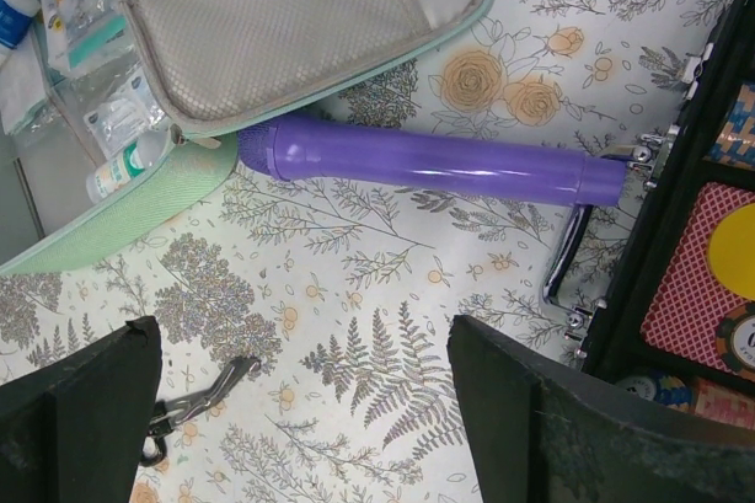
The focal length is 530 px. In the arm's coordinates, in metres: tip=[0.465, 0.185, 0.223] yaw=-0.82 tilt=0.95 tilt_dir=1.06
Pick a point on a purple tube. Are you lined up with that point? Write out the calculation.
Purple tube: at (315, 149)
Going straight down, the gripper lands at: (440, 291)
Gap right in the picture: about -0.070 m
Gap up in the picture: about 0.091 m
Picture right, in the arm's axes = (cos(yaw), sin(yaw)) = (cos(-0.82), sin(-0.82)) = (0.682, -0.731)
Picture up, in the arm's axes = (-sin(yaw), cos(yaw)) = (0.731, 0.682)
Move = gap right * picture right + gap up * picture up = -0.070 * (0.682, -0.731) + 0.091 * (0.731, 0.682) = (0.019, 0.113) m
Target = tip + move = (0.465, 0.185) + (0.019, 0.113) = (0.484, 0.298) m
Distance to move = sqrt(0.019^2 + 0.113^2) = 0.115 m
Lined up (within 0.02 m)? 0.115 >= 0.02, so no
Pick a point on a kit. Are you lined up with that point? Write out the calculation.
Kit: at (706, 312)
Going straight down, the gripper lands at: (440, 291)
Gap right in the picture: about 0.140 m
Gap up in the picture: about -0.009 m
Picture right, in the arm's axes = (cos(yaw), sin(yaw)) = (cos(-0.82), sin(-0.82)) = (0.682, -0.731)
Picture up, in the arm's axes = (-sin(yaw), cos(yaw)) = (0.731, 0.682)
Move = gap right * picture right + gap up * picture up = 0.140 * (0.682, -0.731) + (-0.009) * (0.731, 0.682) = (0.089, -0.108) m
Target = tip + move = (0.465, 0.185) + (0.089, -0.108) = (0.554, 0.077) m
Distance to move = sqrt(0.089^2 + (-0.108)^2) = 0.140 m
Lined up (within 0.02 m)? 0.140 >= 0.02, so no
